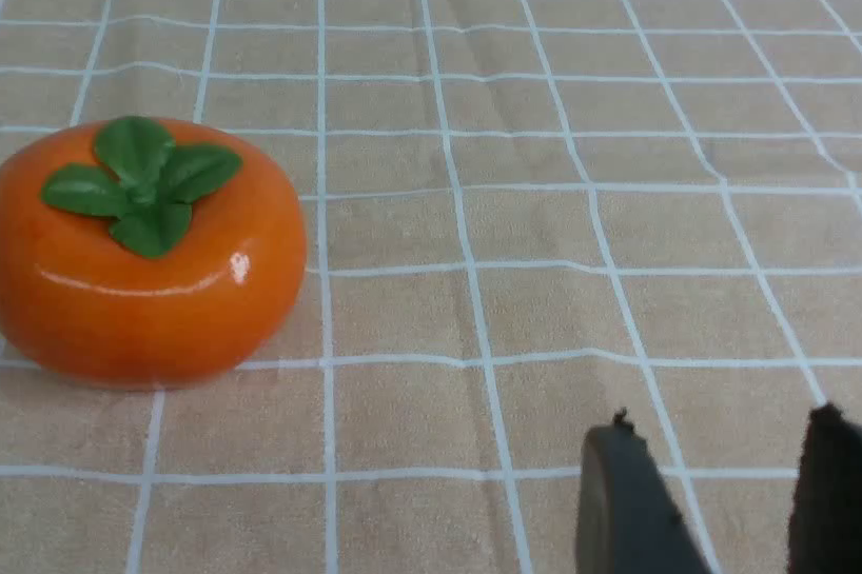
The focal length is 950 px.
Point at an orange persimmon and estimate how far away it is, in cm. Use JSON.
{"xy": [138, 251], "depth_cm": 24.1}
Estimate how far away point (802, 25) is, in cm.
43.8
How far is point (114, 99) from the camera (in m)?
0.381
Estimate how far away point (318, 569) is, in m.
0.234
